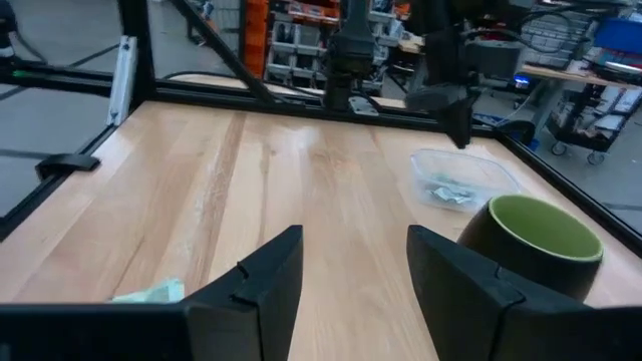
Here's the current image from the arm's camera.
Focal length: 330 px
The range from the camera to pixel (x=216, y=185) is 41.0 cm.
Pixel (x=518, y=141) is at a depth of 68.5 cm.
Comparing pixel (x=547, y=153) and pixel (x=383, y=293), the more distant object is pixel (x=547, y=153).
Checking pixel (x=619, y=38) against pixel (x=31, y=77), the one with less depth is pixel (x=31, y=77).
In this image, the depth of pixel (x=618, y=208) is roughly 221.4 cm.
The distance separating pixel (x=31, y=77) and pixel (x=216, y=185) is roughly 42.8 cm.
